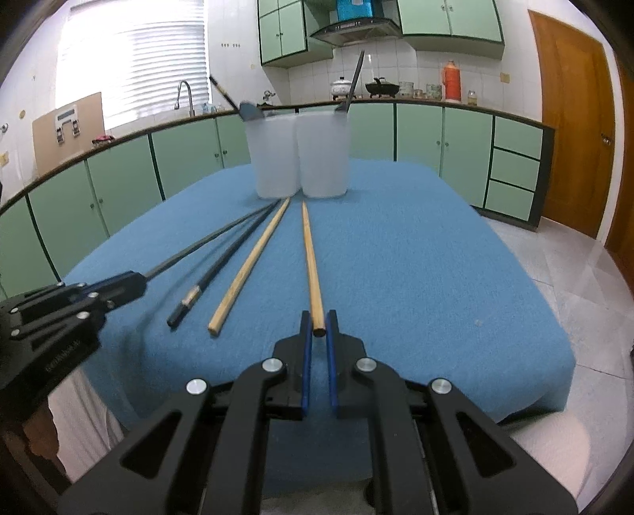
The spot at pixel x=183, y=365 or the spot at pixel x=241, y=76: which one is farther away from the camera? spot at pixel x=241, y=76
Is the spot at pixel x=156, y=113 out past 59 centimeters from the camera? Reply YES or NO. YES
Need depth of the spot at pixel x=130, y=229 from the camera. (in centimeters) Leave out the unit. 32.2
